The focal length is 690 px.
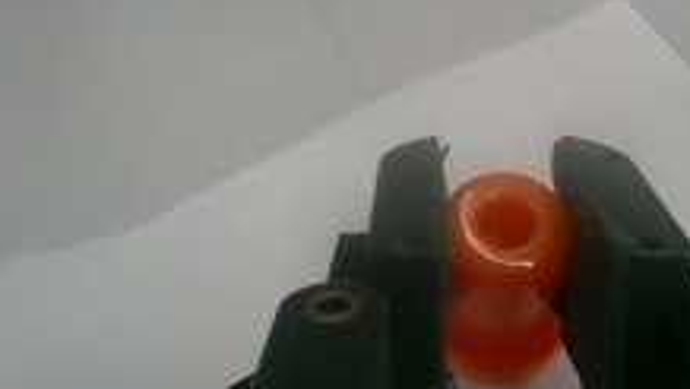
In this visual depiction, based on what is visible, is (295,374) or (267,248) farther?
(267,248)

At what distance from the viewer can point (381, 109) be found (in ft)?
0.483

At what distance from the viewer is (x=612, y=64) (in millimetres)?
145

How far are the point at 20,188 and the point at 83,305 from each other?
1.32 inches

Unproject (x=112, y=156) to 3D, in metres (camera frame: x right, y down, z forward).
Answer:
(-0.048, -0.008, 0.150)

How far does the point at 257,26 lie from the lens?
16.7cm

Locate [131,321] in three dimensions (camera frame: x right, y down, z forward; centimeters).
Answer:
(-3.7, 2.2, 12.8)

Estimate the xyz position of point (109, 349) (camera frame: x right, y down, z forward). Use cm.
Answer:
(-4.0, 2.6, 12.5)

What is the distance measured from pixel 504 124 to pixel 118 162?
0.263ft

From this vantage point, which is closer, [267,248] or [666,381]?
[666,381]

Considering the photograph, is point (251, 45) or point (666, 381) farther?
point (251, 45)

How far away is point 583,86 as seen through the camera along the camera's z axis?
0.143 meters

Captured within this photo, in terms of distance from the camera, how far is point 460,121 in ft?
0.467

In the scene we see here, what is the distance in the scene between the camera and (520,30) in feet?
0.510

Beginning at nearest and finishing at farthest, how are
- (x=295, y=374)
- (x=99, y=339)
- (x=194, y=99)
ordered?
(x=295, y=374), (x=99, y=339), (x=194, y=99)

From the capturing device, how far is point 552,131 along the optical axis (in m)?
0.138

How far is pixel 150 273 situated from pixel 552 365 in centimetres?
7.6

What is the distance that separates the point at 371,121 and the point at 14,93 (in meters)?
0.082

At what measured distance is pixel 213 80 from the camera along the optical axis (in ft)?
0.522

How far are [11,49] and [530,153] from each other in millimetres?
125

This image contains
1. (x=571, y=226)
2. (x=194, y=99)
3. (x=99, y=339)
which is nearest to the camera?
(x=571, y=226)

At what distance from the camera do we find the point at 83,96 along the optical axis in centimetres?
16.1
